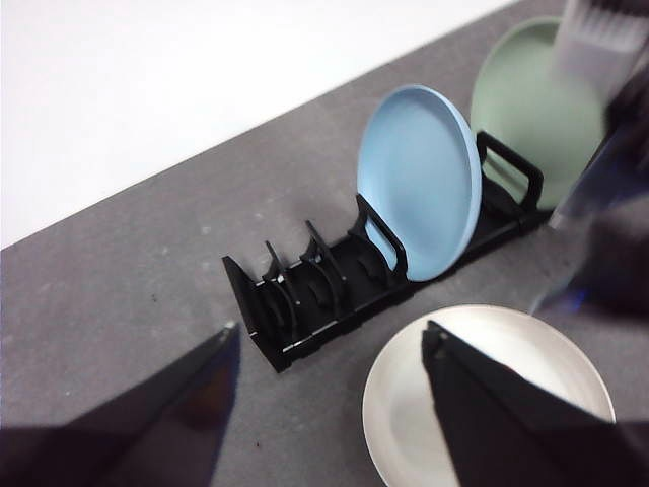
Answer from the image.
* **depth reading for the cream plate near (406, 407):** 43cm
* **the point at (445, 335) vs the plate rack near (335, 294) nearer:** The point at (445, 335)
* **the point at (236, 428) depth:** 46cm
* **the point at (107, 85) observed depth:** 69cm
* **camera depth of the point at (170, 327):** 57cm
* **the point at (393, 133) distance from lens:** 51cm
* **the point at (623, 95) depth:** 25cm
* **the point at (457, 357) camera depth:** 11cm
